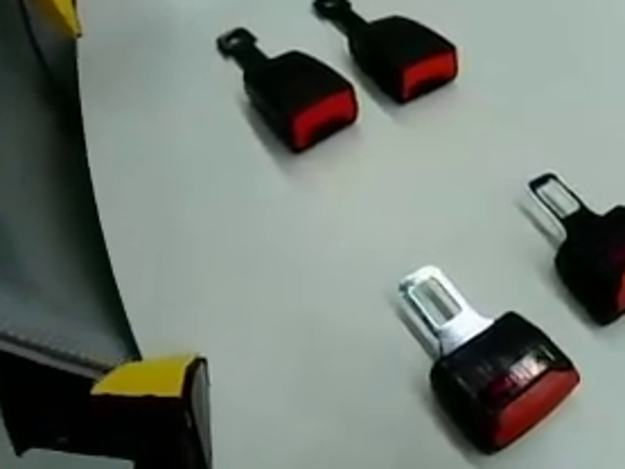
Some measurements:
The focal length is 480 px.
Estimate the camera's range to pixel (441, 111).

approx. 309 mm

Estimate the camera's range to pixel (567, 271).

approx. 217 mm

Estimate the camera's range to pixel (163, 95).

approx. 352 mm

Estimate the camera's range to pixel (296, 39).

approx. 374 mm

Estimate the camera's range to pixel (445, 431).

approx. 192 mm

